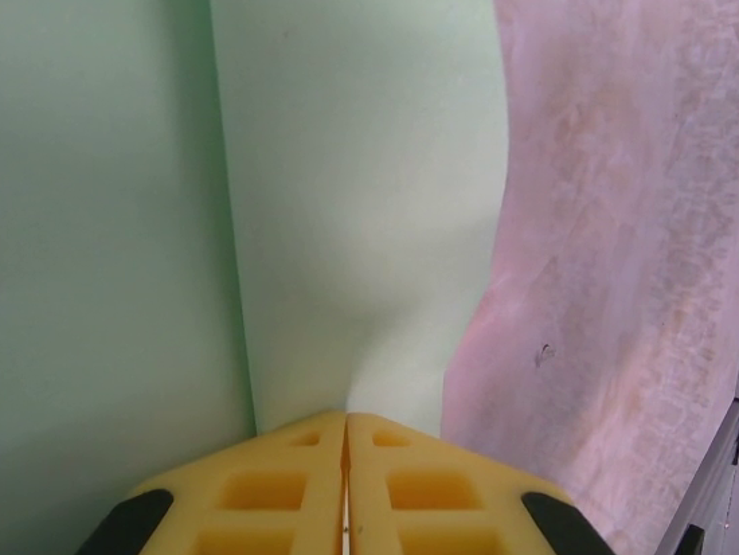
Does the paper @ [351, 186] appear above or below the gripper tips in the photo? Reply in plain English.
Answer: In the photo, the paper @ [351, 186] is above the gripper tips.
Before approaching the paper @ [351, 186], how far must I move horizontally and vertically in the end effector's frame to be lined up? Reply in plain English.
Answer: Shift 0.001 metres to the right and 0.041 metres up.
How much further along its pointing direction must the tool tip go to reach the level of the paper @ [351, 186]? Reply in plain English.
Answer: 0.016 metres more.
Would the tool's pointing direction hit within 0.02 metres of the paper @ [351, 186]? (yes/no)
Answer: no
